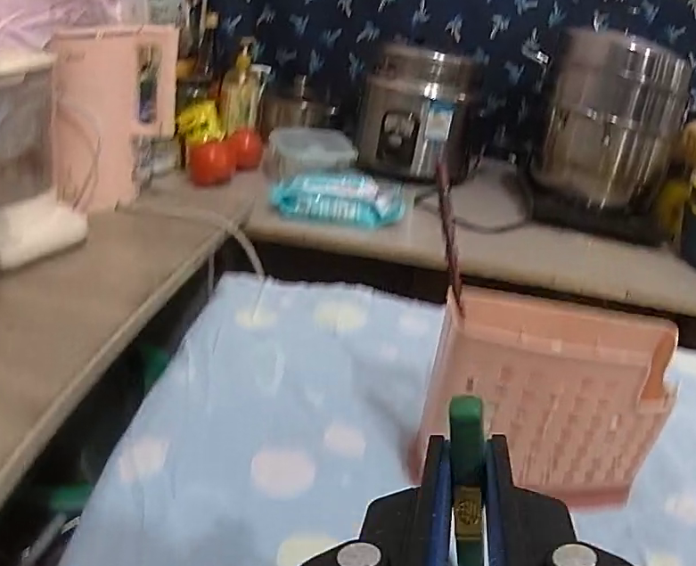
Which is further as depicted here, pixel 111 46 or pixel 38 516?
pixel 111 46

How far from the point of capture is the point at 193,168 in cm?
89.9

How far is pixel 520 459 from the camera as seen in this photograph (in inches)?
14.30

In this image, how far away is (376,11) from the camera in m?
1.168

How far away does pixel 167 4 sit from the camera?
1101mm

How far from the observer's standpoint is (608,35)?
79.7 centimetres

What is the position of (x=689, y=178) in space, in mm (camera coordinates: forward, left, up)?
(977, -706, 232)

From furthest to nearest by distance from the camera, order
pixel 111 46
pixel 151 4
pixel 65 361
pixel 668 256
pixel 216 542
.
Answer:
1. pixel 151 4
2. pixel 668 256
3. pixel 111 46
4. pixel 65 361
5. pixel 216 542

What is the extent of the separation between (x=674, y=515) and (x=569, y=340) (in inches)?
7.19

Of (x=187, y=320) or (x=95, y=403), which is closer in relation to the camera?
(x=95, y=403)

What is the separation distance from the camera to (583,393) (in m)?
0.336

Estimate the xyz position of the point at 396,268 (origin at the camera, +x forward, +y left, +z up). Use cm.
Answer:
(80.6, -7.1, 2.1)

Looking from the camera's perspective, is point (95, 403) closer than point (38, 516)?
No

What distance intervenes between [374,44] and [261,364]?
37.57 inches

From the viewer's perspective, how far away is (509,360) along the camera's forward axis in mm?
331

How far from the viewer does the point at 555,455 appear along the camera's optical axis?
1.184ft

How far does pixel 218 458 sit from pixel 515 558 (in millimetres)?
359

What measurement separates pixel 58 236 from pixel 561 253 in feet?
2.376

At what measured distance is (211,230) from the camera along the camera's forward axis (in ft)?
2.218

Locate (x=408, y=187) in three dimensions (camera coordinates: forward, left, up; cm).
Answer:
(101.8, -11.1, 18.0)

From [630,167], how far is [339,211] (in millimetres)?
521

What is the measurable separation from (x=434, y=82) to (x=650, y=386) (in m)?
0.741

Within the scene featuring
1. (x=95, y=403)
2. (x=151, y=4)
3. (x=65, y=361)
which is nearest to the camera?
(x=65, y=361)
